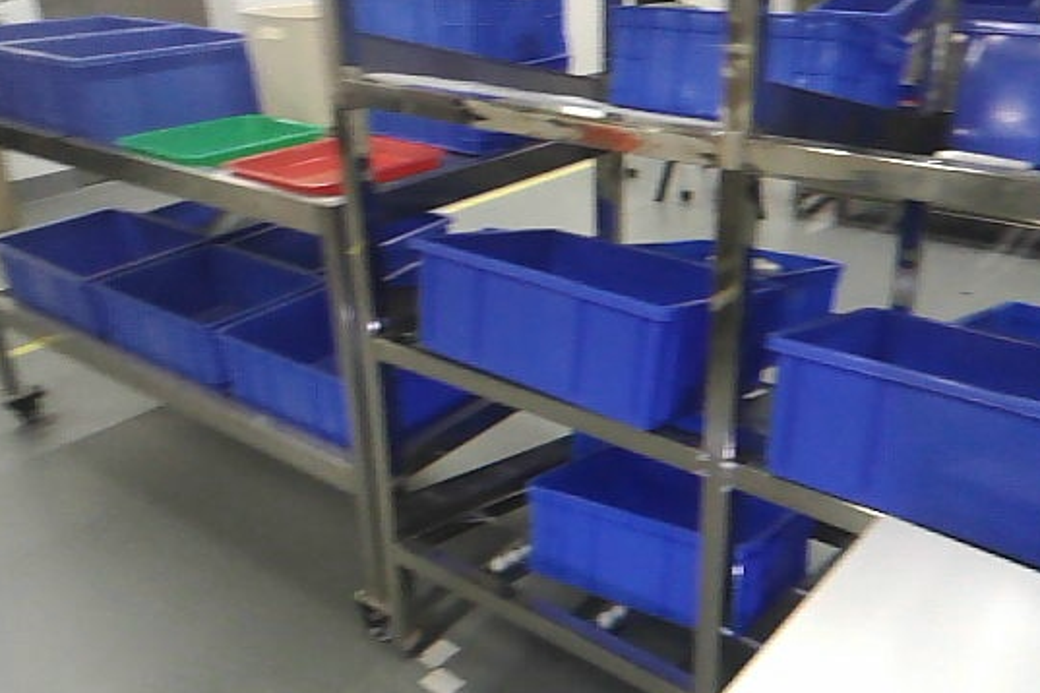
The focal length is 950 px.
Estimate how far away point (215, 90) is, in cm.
213.8
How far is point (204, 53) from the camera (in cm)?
205.3
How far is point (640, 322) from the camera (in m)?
1.197
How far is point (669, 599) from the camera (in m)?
1.512
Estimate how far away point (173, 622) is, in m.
1.965
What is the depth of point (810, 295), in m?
1.728
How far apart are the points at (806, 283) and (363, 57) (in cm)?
83.8
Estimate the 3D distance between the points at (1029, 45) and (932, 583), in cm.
73.8
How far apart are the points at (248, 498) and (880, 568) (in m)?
1.847
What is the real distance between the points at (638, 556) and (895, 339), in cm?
53.6
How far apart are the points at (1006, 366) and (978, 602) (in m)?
0.503
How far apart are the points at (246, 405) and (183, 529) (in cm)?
59.9
